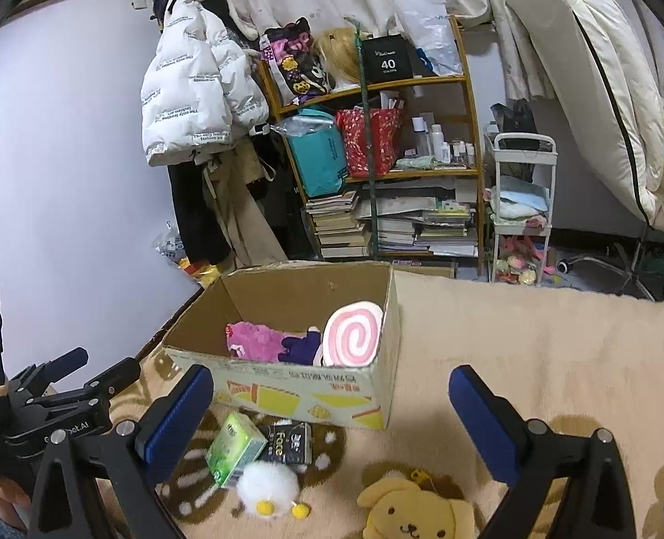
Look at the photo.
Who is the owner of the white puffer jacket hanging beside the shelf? The owner of the jacket cannot be determined from the photo.
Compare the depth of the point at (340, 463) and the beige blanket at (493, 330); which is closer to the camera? point at (340, 463)
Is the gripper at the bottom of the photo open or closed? It is open.
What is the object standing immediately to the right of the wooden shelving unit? A white tiered trolley.
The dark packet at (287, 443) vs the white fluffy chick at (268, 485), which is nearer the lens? white fluffy chick
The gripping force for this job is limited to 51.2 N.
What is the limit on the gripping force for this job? The gripping force is limited to 51.2 N.
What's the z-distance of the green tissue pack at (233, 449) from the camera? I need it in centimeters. 22.5
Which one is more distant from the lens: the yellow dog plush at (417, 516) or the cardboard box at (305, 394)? cardboard box
